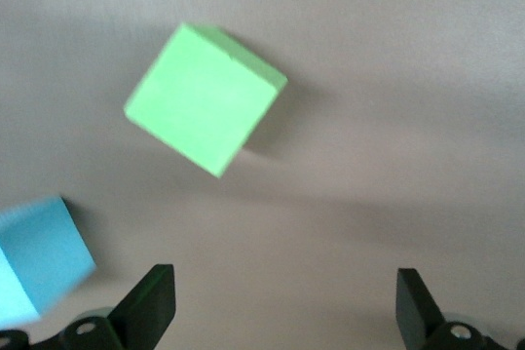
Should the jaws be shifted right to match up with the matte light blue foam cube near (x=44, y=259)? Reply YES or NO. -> NO
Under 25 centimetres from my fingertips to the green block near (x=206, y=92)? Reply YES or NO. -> YES
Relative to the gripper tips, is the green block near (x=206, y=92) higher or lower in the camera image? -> higher
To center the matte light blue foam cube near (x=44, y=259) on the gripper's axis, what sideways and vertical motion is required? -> left by 6.6 inches, down by 0.9 inches
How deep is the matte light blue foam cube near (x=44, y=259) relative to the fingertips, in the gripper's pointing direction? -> around 3.4 inches
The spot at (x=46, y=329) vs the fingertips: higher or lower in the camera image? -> lower
